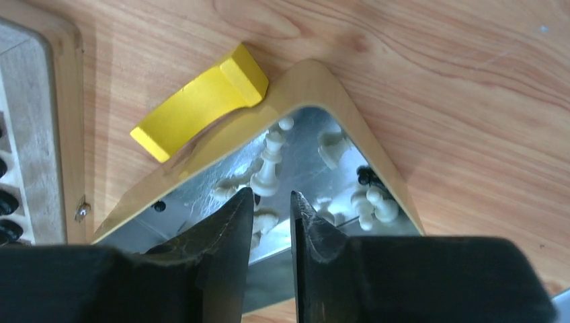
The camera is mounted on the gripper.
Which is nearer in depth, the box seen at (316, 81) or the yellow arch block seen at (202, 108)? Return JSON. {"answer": "box"}
